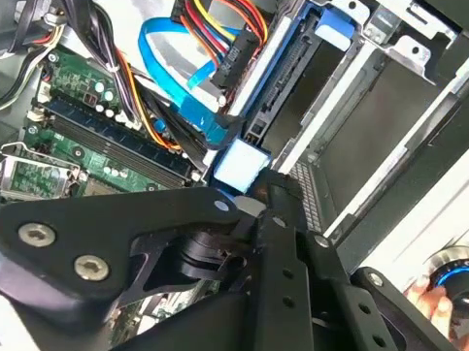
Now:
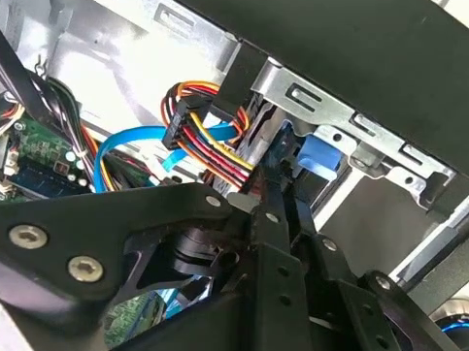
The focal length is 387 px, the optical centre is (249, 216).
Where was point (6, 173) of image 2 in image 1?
[39, 100]
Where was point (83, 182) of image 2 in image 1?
[111, 113]
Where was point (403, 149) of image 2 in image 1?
[410, 8]
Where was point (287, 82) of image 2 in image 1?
out of view
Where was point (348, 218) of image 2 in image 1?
[357, 141]
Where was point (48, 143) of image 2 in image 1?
[78, 76]
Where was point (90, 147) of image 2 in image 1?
[123, 66]
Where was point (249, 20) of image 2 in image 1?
out of view
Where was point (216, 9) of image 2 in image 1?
out of view
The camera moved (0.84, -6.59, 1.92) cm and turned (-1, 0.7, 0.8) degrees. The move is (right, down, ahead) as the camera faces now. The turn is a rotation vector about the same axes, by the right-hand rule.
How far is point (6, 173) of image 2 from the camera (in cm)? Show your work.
Match in image 1: (39, 100)
Lens distortion: small
Corrected for the turn = (39, 100) rotated by (1, -0.7, -0.8) degrees = (30, 95)
Parallax in y = 95 − 173 = -78 px
Pixels from centre = 95 − 216 = -121 px
Depth = (focal length × move down − pixels from centre × move ahead) ÷ parallax = (387 × (-6.59) − (-121) × 1.92) ÷ (-78) = (-2550.33 − (-232.32)) ÷ (-78) = -2318.01 ÷ (-78) = 29.7 cm
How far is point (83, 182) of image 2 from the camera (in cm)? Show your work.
Match in image 1: (111, 113)
Lens distortion: small
Corrected for the turn = (111, 113) rotated by (1, -0.7, -0.8) degrees = (103, 107)
Parallax in y = 107 − 182 = -75 px
Pixels from centre = 107 − 216 = -109 px
Depth = (focal length × move down − pixels from centre × move ahead) ÷ parallax = (387 × (-6.59) − (-109) × 1.92) ÷ (-75) = (-2550.33 − (-209.28)) ÷ (-75) = -2341.05 ÷ (-75) = 31.2 cm
